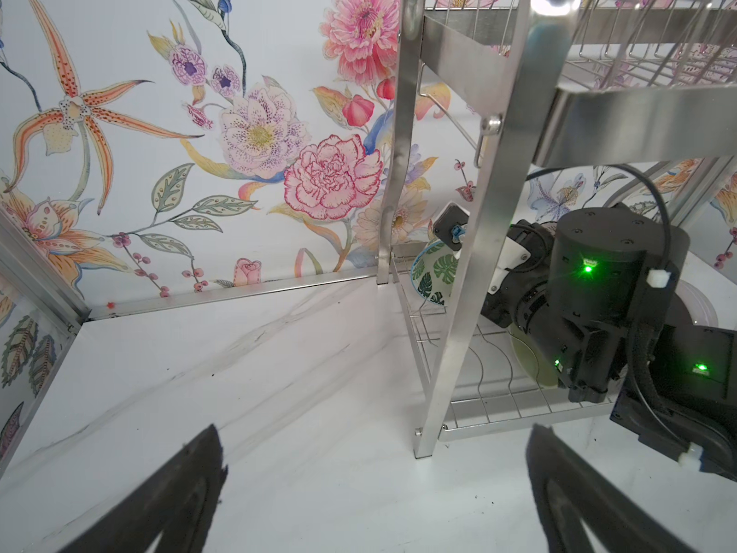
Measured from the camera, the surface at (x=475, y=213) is 15.7 cm away.
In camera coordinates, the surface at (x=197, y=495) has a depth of 8.4 cm.
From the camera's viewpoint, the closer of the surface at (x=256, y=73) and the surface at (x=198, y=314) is the surface at (x=256, y=73).
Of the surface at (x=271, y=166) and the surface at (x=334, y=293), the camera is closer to the surface at (x=271, y=166).
